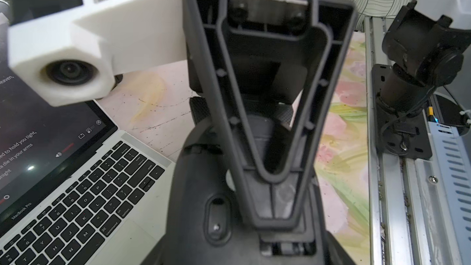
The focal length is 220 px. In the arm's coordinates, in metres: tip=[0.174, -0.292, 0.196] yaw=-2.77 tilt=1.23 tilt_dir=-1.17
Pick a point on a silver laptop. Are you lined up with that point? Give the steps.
Silver laptop: at (52, 189)
Spot straight below the gripper: (245, 244)
Offset right in the picture ≈ -0.280 m
Offset up in the picture ≈ 0.118 m
Picture right, in the arm's axes = (cos(yaw), sin(yaw)) = (cos(-2.77), sin(-2.77)) = (-0.932, -0.363)
Picture up, in the arm's axes = (-sin(yaw), cos(yaw)) = (0.363, -0.932)
Move = offset right × picture right + offset up × picture up = -0.280 × (-0.932, -0.363) + 0.118 × (0.363, -0.932) = (0.304, -0.008) m
Goal = tip + move = (0.174, -0.292) + (0.304, -0.008) = (0.478, -0.300) m
Length of the move = √(0.304² + (-0.008)²) = 0.304 m
Lined up (within 0.02 m)? 0.304 ≥ 0.02, so no
